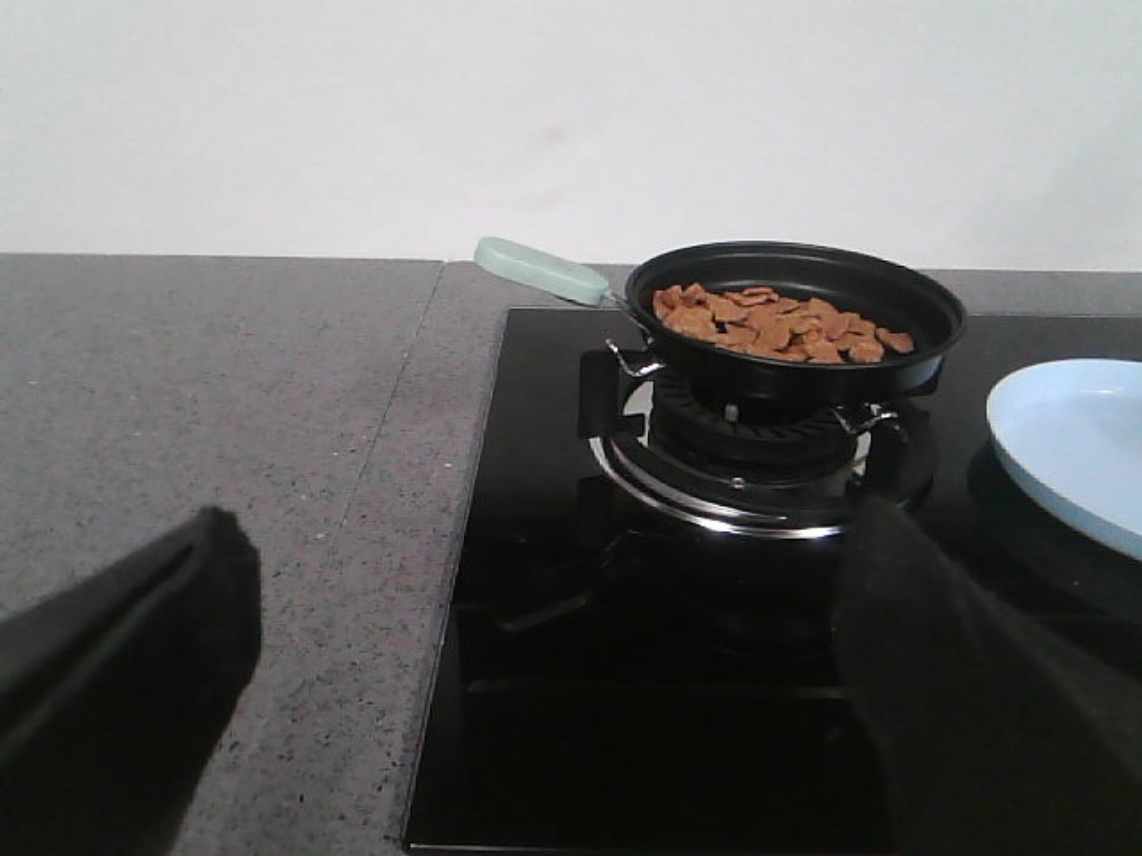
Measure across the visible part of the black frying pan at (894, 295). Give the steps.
Actual size ~ 15.5 cm
Edges: (639, 323), (964, 323)
Size in the image = 964 - 639 = 325 px
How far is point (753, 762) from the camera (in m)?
0.303
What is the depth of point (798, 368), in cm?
36.8
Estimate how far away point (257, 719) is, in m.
0.321
